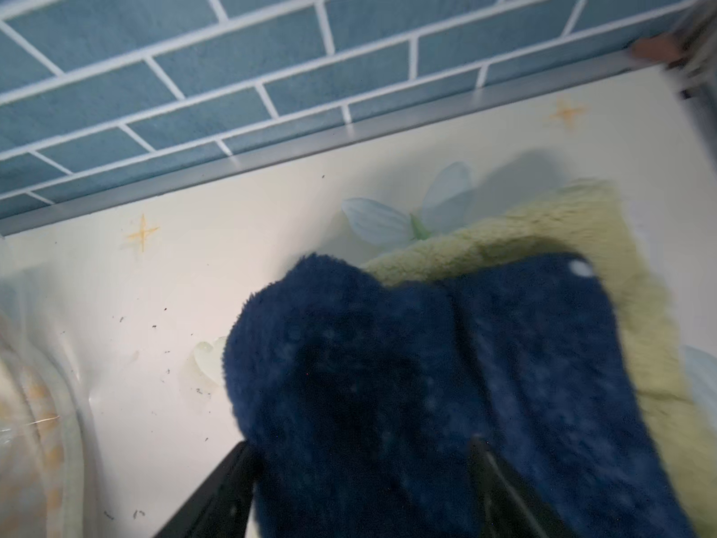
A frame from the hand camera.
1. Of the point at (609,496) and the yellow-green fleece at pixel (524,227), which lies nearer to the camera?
the point at (609,496)
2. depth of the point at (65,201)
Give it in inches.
approx. 12.8 in
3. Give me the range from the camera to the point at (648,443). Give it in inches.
approx. 5.4 in
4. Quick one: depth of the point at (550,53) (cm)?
approx. 26.7 cm
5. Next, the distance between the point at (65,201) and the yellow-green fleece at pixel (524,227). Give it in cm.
approx. 44.9 cm
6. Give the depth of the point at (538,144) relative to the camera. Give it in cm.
approx. 24.8 cm
